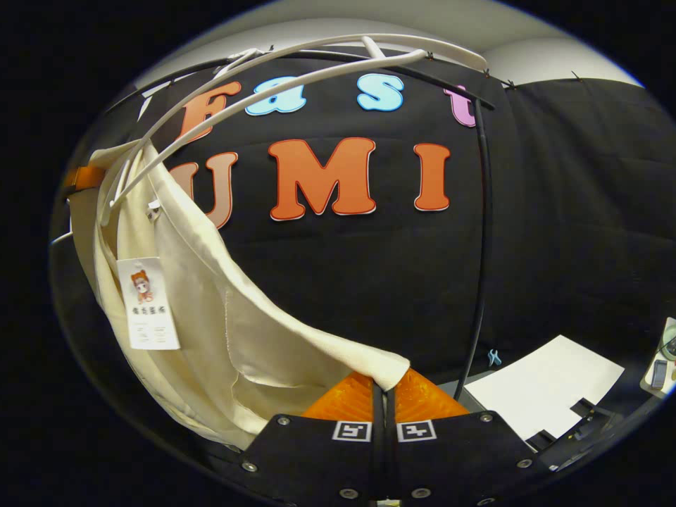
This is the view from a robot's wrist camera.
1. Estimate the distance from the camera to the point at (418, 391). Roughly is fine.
9 centimeters
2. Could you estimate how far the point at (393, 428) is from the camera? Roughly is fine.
6 centimeters
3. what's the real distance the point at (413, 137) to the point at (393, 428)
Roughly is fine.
93 centimeters
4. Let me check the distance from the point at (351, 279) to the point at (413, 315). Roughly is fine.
34 centimeters
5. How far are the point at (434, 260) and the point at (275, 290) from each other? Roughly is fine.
65 centimeters
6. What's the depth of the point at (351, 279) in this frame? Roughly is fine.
85 centimeters
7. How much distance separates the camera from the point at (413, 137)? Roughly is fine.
73 centimeters
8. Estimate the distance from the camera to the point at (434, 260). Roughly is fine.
86 centimeters
